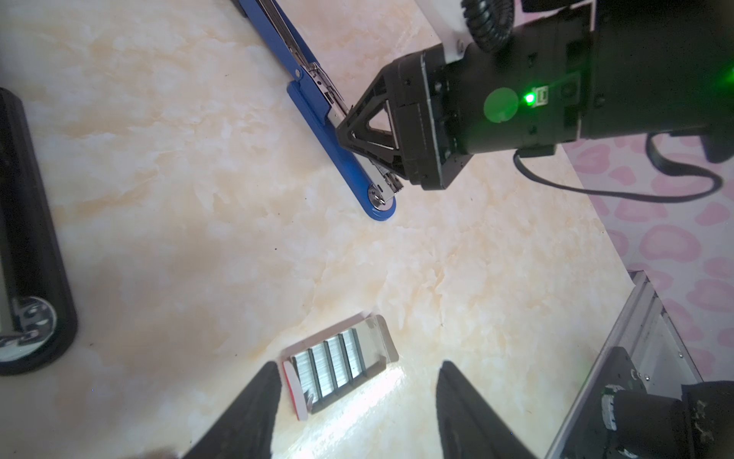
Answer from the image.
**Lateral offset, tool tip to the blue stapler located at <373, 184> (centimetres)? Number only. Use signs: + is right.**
+1.7

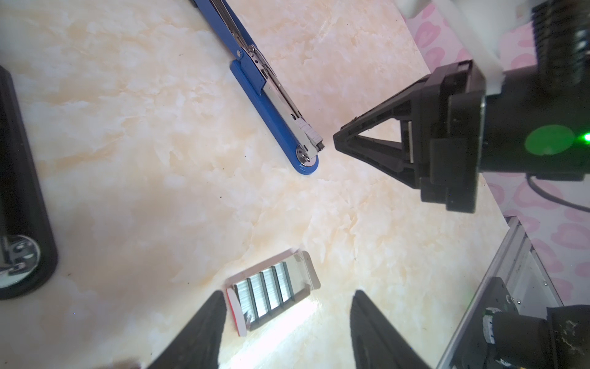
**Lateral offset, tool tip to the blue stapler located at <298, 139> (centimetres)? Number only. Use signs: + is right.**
+1.4

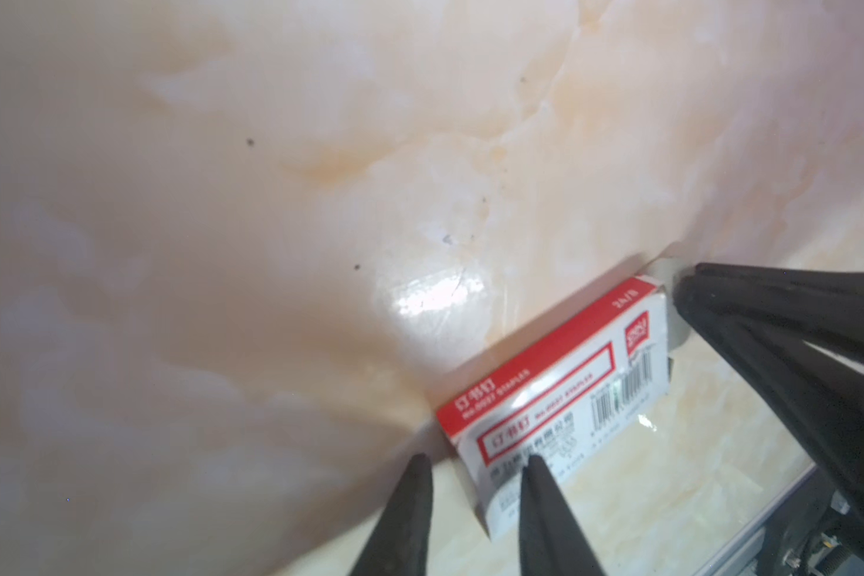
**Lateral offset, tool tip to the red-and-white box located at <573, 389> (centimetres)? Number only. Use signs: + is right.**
+2.6

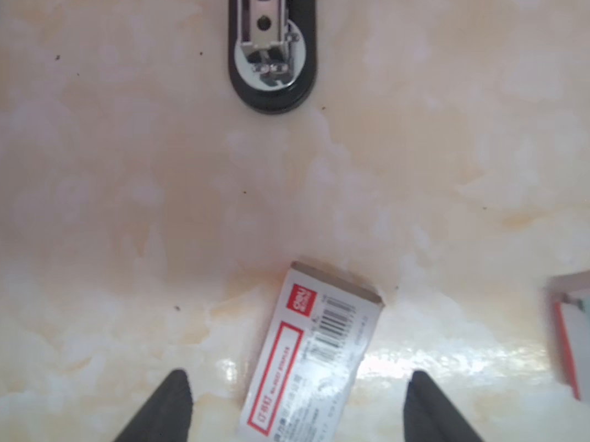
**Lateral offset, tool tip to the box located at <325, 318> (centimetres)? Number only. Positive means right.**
+1.3

